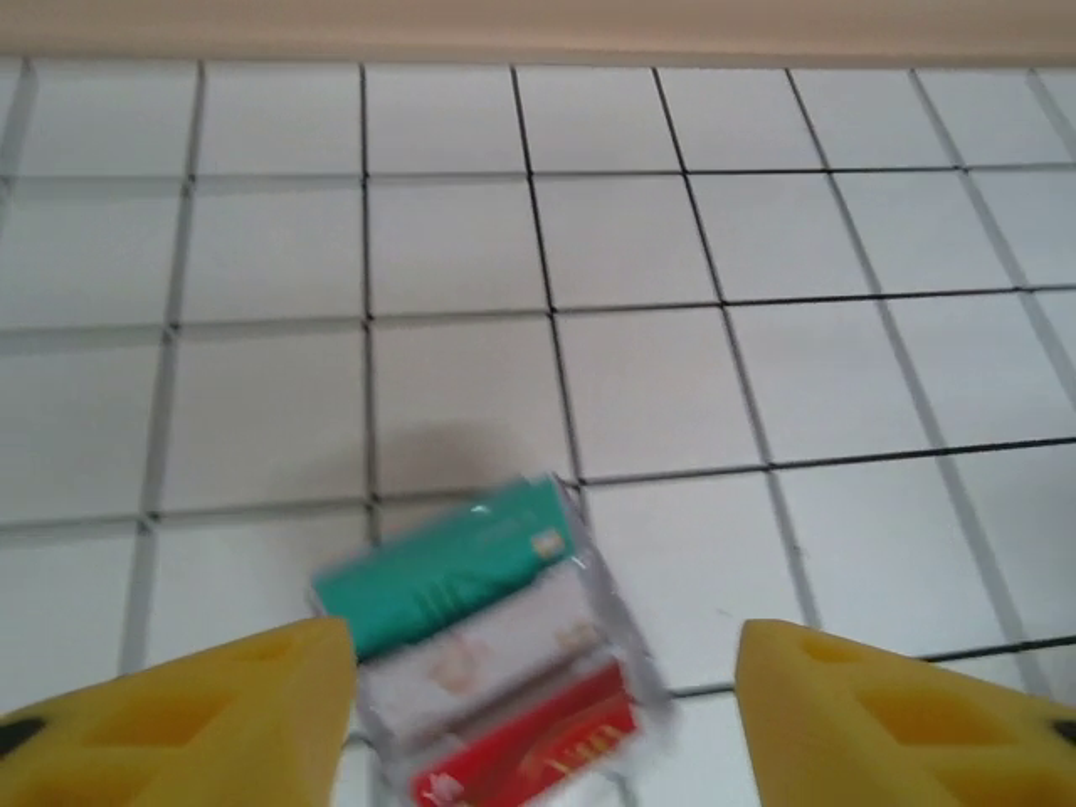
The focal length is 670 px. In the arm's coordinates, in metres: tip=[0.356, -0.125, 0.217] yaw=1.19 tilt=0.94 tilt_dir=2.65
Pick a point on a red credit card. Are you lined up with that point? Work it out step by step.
Red credit card: at (516, 760)
Going straight down, the gripper lands at: (478, 706)
Error right in the image ≈ 0.015 m
Error up in the image ≈ -0.017 m
Image right, in the arm's axes = (cos(yaw), sin(yaw)) = (cos(1.19), sin(1.19)) = (0.372, 0.928)
Image up, in the arm's axes = (-sin(yaw), cos(yaw)) = (-0.928, 0.372)
Move = error right * image right + error up * image up = 0.015 * (0.372, 0.928) + (-0.017) * (-0.928, 0.372) = (0.021, 0.008) m
Goal = tip + move = (0.356, -0.125) + (0.021, 0.008) = (0.377, -0.117) m
Length of the move = sqrt(0.021^2 + 0.008^2) = 0.022 m
Lined up (within 0.02 m)? 0.022 >= 0.02, so no
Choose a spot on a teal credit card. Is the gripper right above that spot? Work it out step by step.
Teal credit card: at (468, 559)
Going straight down, the gripper lands at: (478, 706)
Error right in the image ≈ -0.006 m
Error up in the image ≈ 0.050 m
Image right, in the arm's axes = (cos(yaw), sin(yaw)) = (cos(1.19), sin(1.19)) = (0.372, 0.928)
Image up, in the arm's axes = (-sin(yaw), cos(yaw)) = (-0.928, 0.372)
Move = error right * image right + error up * image up = -0.006 * (0.372, 0.928) + 0.050 * (-0.928, 0.372) = (-0.049, 0.013) m
Goal = tip + move = (0.356, -0.125) + (-0.049, 0.013) = (0.307, -0.112) m
Length of the move = sqrt((-0.049)^2 + 0.013^2) = 0.051 m
Lined up (within 0.02 m)? 0.051 >= 0.02, so no
